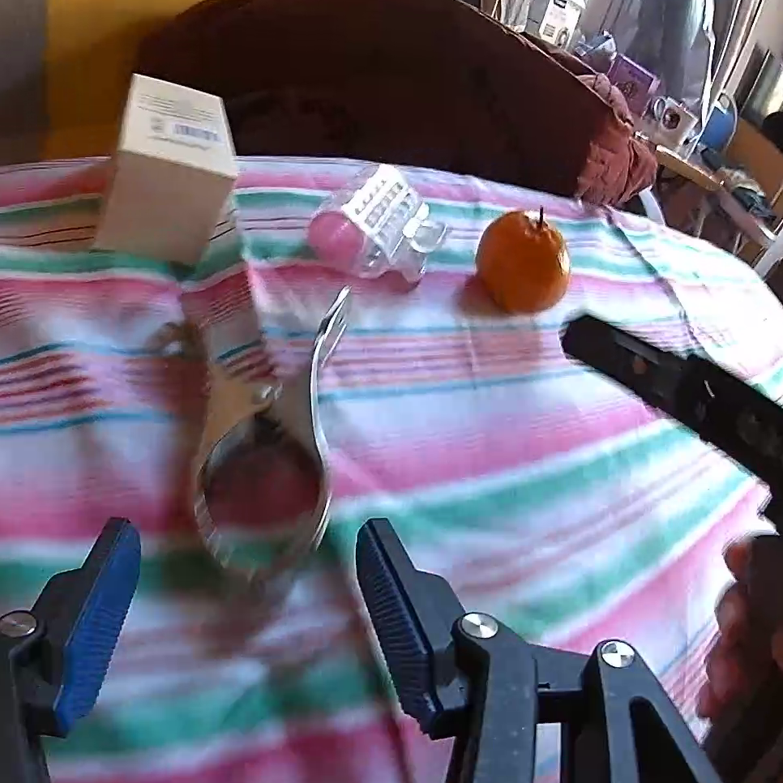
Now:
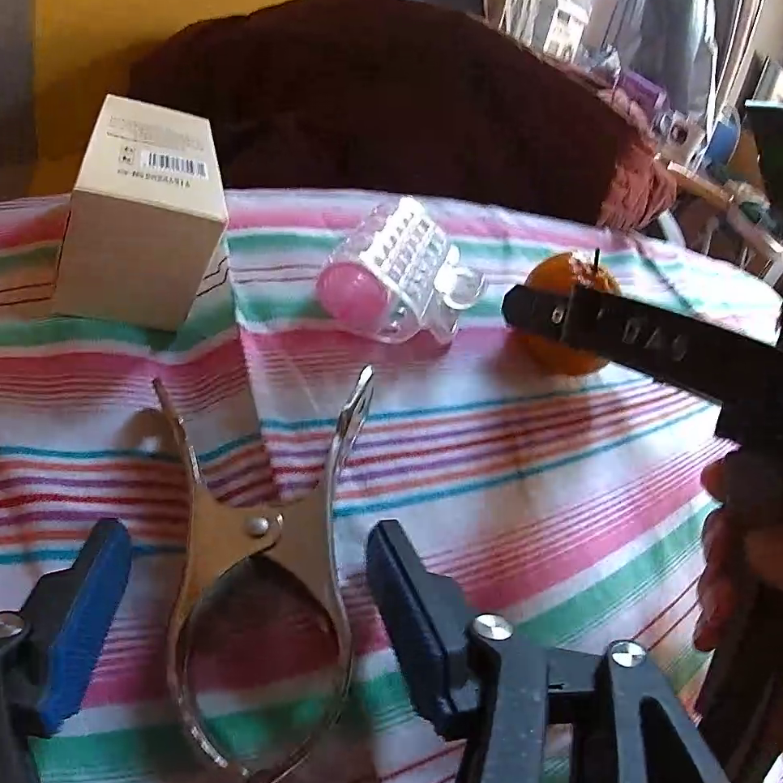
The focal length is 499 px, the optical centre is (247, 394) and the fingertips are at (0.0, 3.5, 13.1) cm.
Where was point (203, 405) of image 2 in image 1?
[217, 320]
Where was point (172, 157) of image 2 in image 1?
[192, 127]
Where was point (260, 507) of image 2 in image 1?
[261, 382]
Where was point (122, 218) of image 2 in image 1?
[154, 174]
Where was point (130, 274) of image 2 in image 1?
[159, 219]
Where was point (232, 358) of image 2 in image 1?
[239, 285]
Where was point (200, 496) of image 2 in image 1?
[214, 377]
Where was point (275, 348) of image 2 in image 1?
[274, 279]
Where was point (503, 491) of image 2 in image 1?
[459, 396]
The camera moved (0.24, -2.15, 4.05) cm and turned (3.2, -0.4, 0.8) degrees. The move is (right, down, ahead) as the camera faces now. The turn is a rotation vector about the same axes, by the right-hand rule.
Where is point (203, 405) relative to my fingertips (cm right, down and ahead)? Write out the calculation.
In image 1: (217, 320)
Lens distortion: small
With the camera's turn undone = (217, 320) rotated by (-3.2, 0.4, -0.8) degrees = (220, 349)
Disparity in y = 349 - 405 = -56 px
Pixels from centre = 349 - 394 = -45 px
Depth = (focal length * move down - pixels from centre * move ahead) / disparity = (499 * (-2.15) - (-45) * 4.05) / (-56) = (-1072.85 - (-182.25)) / (-56) = -890.6 / (-56) = 15.9 cm
Right of the camera = (x - centre x) * depth / focal length = (203 - 247) * 15.9 / 499 = -1.4 cm
Down from the camera = (y - centre y) * depth / focal length = (405 - 394) * 15.9 / 499 = 0.4 cm
From the fingertips = (right, down, depth) - fingertips = (-1.4, 0.4, 15.9) - (0.0, 3.5, 13.1) = (-1.4, -3.1, 2.8) cm
Is that point where the fingertips would close? no
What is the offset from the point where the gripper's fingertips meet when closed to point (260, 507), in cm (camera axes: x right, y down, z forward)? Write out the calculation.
In image 1: (261, 382)
Lens distortion: small
With the camera's turn undone = (261, 382) rotated by (-3.2, 0.4, -0.8) degrees = (265, 410)
Disparity in y = 410 - 507 = -97 px
Pixels from centre = 410 - 394 = 16 px
Depth = (focal length * move down - pixels from centre * move ahead) / disparity = (499 * (-2.15) - 16 * 4.05) / (-97) = (-1072.85 - 64.8) / (-97) = -1137.65 / (-97) = 11.7 cm
Right of the camera = (x - centre x) * depth / focal length = (260 - 247) * 11.7 / 499 = 0.3 cm
Down from the camera = (y - centre y) * depth / focal length = (507 - 394) * 11.7 / 499 = 2.6 cm
From the fingertips = (right, down, depth) - fingertips = (0.3, 2.6, 11.7) - (0.0, 3.5, 13.1) = (0.3, -0.9, -1.4) cm
Is that point where the fingertips would close? maybe
